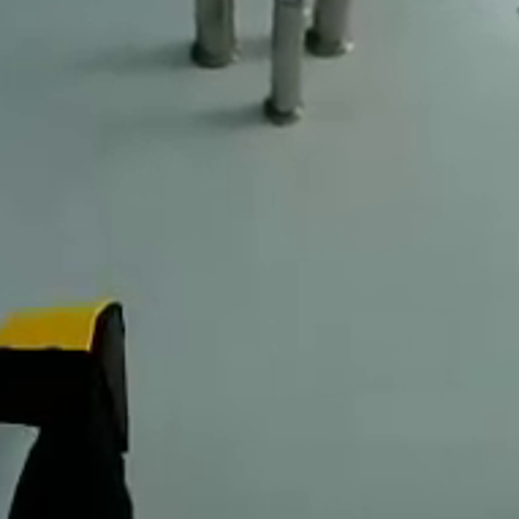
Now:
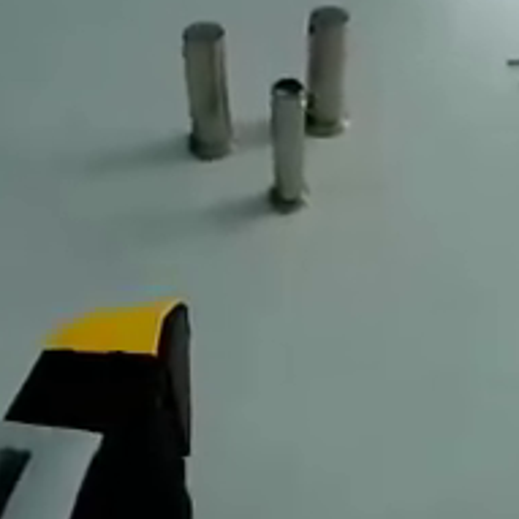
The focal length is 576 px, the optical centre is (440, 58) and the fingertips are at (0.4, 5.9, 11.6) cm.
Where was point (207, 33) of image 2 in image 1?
out of view
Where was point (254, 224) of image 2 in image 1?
[247, 133]
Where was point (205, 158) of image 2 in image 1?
[205, 67]
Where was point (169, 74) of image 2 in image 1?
out of view
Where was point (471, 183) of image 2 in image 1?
[470, 119]
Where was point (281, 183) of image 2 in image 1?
[276, 95]
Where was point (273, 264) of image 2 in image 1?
[263, 176]
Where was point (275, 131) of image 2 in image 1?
[276, 42]
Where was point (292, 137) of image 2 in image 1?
[291, 48]
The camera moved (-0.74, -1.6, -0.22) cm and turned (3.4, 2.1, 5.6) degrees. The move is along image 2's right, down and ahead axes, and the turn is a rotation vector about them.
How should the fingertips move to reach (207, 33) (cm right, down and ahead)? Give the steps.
In image 1: out of view, so can't triangulate
Depth ≈ 23.5 cm
Right of the camera ≈ -10.1 cm
Down from the camera ≈ -1.1 cm
Offset = (right, down, depth) - fingertips = (-10.1, -1.1, 23.5) - (0.4, 5.9, 11.6) = (-10.5, -7.0, 11.9) cm
Between the fingers? no
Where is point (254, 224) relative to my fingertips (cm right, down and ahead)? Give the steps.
In image 1: (247, 133)
Lens distortion: too large to triangulate
Depth ≈ 23.3 cm
Right of the camera ≈ -8.1 cm
Down from the camera ≈ 7.2 cm
Offset = (right, down, depth) - fingertips = (-8.1, 7.2, 23.3) - (0.4, 5.9, 11.6) = (-8.5, 1.3, 11.7) cm
Between the fingers? no
